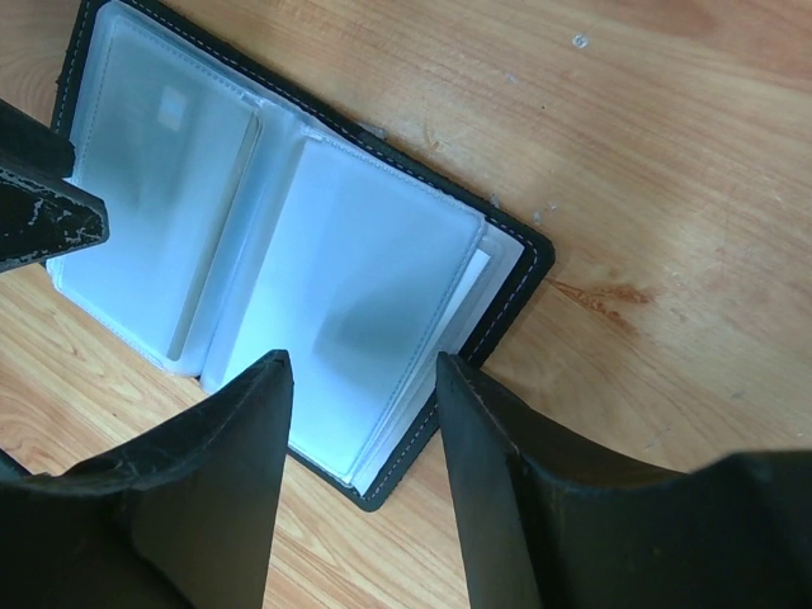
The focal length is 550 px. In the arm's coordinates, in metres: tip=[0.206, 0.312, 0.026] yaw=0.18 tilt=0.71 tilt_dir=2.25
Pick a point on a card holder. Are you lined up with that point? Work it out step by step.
Card holder: at (298, 244)
Spot straight below the gripper: (358, 359)
Gap right in the picture: about -0.016 m
Gap up in the picture: about 0.033 m
Picture right, in the arm's axes = (cos(yaw), sin(yaw)) = (cos(0.18), sin(0.18)) = (0.984, 0.179)
Picture up, in the arm's axes = (-sin(yaw), cos(yaw)) = (-0.179, 0.984)
Move = gap right * picture right + gap up * picture up = -0.016 * (0.984, 0.179) + 0.033 * (-0.179, 0.984) = (-0.022, 0.030) m
New position = tip + move = (0.206, 0.312) + (-0.022, 0.030) = (0.184, 0.342) m
Distance to move = sqrt((-0.022)^2 + 0.030^2) = 0.037 m
Lined up (within 0.02 m)? 0.037 >= 0.02, so no
